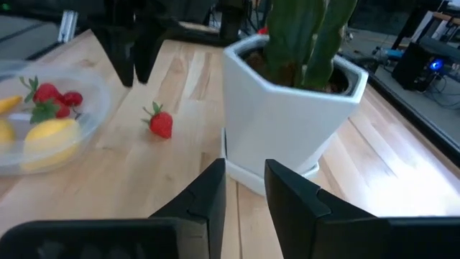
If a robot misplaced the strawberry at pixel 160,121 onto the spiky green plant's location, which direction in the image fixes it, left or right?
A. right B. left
B

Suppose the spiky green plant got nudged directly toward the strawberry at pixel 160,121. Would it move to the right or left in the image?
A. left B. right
A

